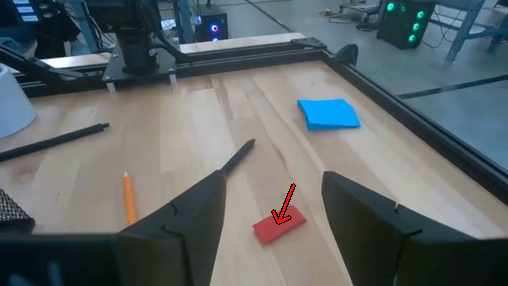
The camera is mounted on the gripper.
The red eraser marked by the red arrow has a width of two centimetres.
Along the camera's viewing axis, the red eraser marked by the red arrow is twenty-four centimetres out.
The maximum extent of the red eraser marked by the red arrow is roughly five centimetres.
